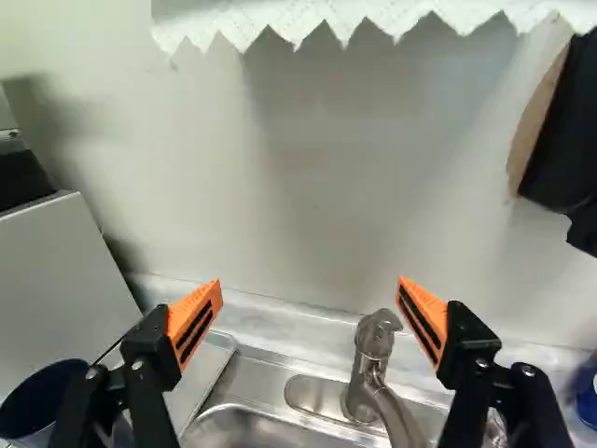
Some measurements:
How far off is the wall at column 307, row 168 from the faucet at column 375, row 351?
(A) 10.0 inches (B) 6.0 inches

A

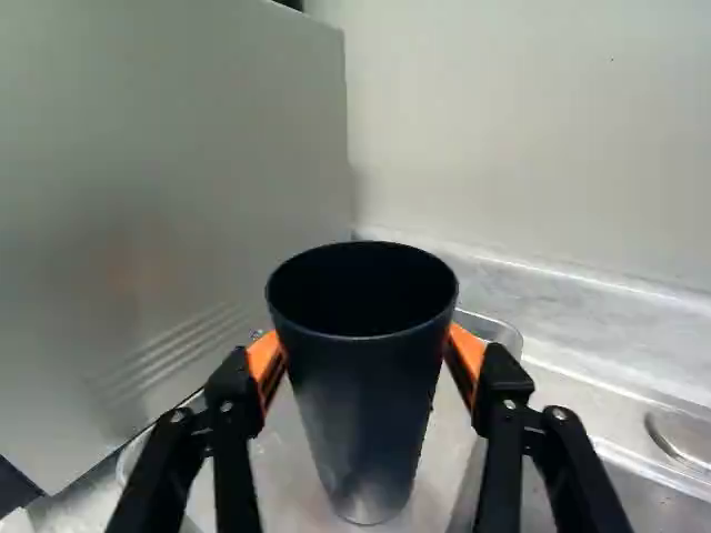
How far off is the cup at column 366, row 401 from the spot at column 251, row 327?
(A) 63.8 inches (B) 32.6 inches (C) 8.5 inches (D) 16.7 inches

C

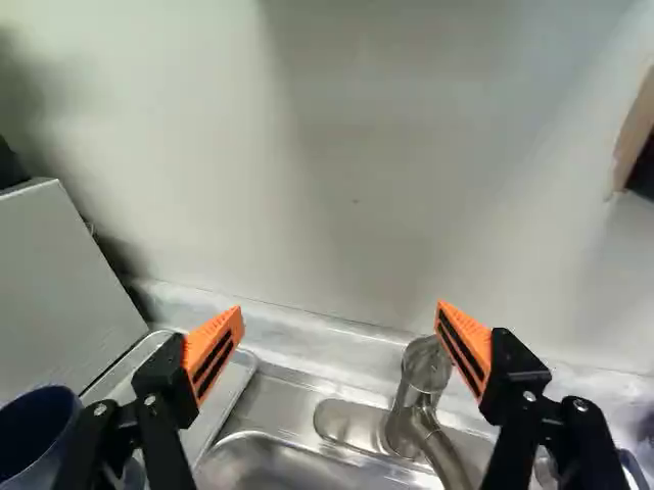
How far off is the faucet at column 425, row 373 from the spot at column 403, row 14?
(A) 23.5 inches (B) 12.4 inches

B

